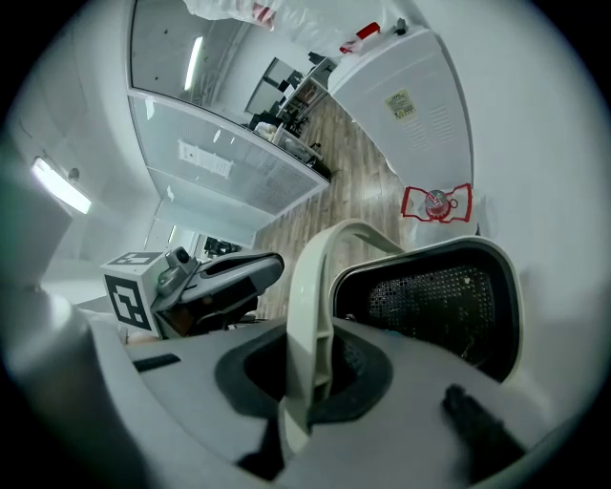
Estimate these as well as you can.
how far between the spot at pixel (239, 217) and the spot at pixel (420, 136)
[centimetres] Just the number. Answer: 313.7
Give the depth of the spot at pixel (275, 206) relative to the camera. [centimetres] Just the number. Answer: 229.0
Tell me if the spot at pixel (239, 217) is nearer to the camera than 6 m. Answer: Yes
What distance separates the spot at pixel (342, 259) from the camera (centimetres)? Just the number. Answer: 118.3
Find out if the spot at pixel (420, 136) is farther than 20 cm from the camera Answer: Yes
